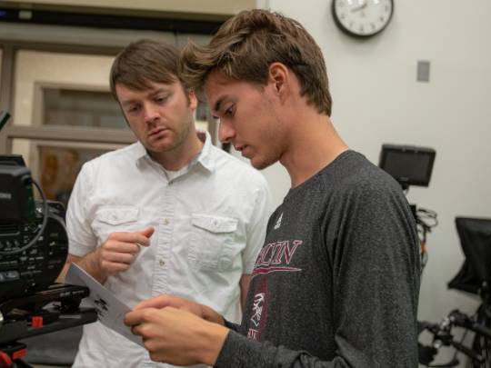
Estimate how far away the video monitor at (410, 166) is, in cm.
284.2
